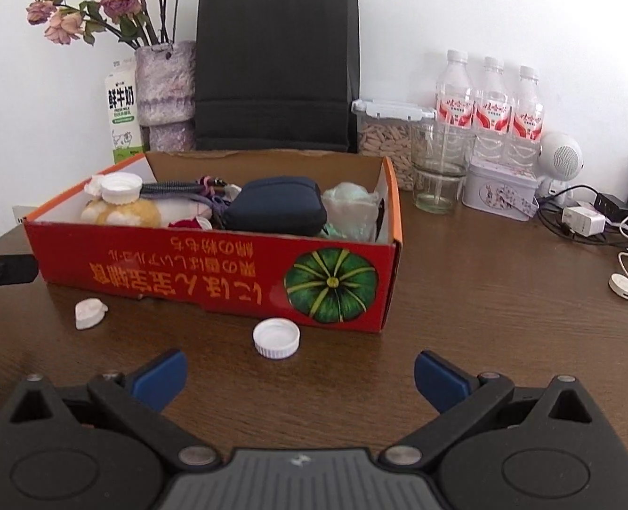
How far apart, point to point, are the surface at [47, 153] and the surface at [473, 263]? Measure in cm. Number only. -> 110.2
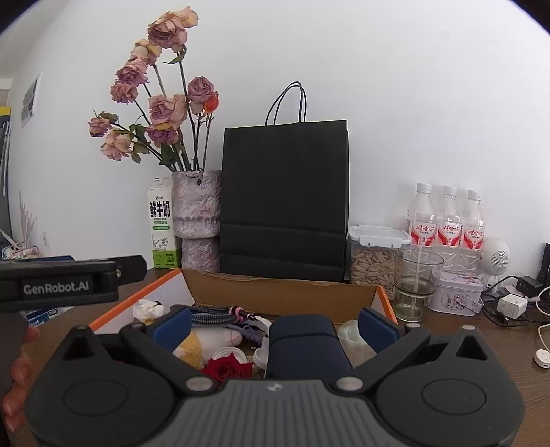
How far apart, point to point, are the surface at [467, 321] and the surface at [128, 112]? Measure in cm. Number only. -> 106.0
